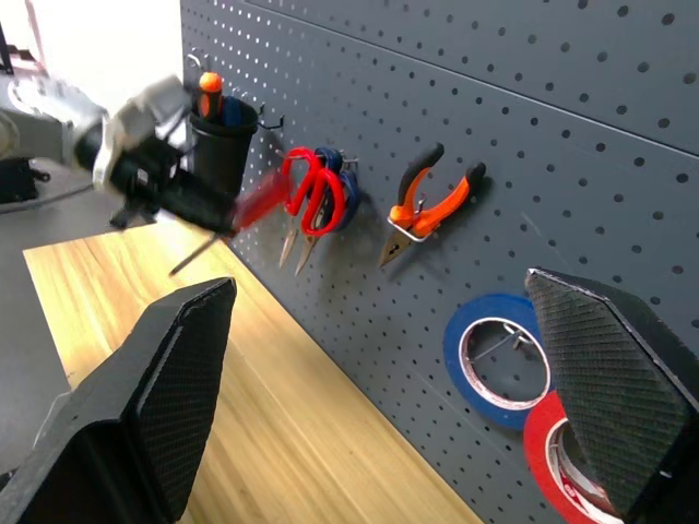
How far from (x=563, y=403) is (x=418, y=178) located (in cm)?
26.4

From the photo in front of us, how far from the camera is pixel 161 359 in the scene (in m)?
0.068

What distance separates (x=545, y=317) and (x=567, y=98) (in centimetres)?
24.7

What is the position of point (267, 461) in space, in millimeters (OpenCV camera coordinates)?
(-84, 220, 465)

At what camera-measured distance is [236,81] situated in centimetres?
62.1

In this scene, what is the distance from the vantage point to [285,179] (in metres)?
0.433

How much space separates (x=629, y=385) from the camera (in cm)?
6.9

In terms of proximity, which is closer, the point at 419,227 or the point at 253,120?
the point at 419,227

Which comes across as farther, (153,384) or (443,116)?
(443,116)

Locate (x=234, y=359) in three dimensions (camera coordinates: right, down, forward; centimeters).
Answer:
(-14.6, 13.2, 56.8)

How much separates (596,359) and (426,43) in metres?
0.350

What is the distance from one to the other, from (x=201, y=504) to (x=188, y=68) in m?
0.665

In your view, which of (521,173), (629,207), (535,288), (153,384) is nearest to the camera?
(153,384)

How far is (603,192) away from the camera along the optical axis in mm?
283

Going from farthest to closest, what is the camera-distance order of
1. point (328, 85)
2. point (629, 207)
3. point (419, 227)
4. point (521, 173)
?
1. point (328, 85)
2. point (419, 227)
3. point (521, 173)
4. point (629, 207)

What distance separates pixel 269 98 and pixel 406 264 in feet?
0.985

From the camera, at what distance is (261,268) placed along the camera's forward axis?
0.708 metres

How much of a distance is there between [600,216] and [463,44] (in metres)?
0.168

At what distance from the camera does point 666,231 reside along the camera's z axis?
0.261m

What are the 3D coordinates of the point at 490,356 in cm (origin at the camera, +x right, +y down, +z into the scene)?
(13.1, 8.7, 38.4)

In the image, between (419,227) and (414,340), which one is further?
(414,340)

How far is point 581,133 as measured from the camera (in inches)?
11.20

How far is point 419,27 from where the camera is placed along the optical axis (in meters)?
0.363
